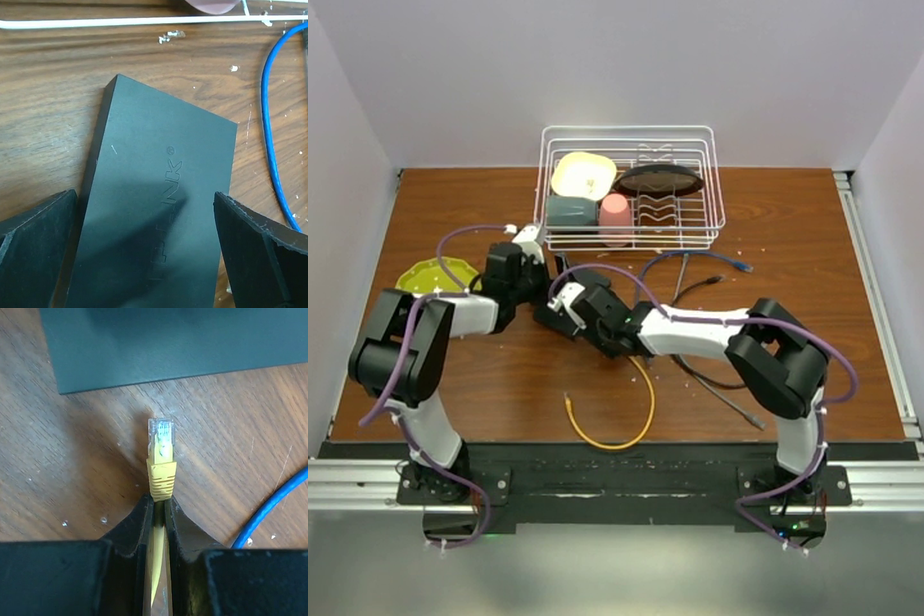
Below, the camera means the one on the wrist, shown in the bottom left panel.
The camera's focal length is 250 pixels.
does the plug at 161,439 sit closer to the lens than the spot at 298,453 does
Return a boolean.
true
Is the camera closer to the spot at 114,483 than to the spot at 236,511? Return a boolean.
true
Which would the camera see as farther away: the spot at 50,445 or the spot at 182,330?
the spot at 50,445
